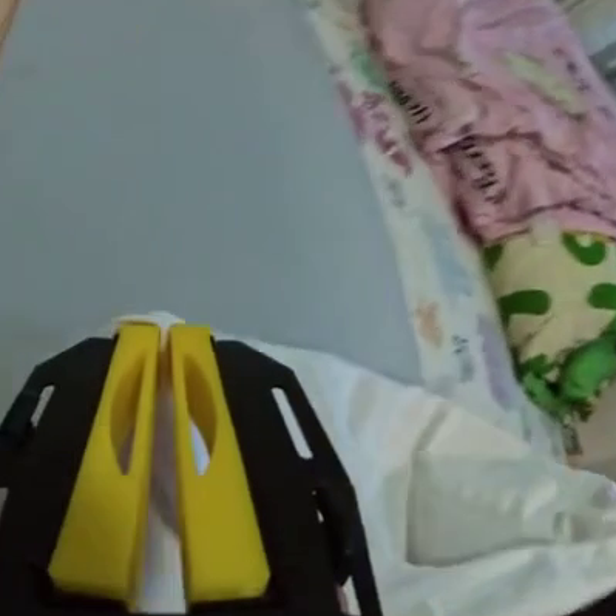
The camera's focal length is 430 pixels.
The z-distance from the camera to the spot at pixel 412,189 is 955 mm.
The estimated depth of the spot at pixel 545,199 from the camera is 1150 mm.
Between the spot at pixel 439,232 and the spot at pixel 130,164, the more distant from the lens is the spot at pixel 439,232.
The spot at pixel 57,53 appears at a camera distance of 346 mm.
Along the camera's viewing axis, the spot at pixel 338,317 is 537 mm out.
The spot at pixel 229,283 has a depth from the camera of 413 mm.
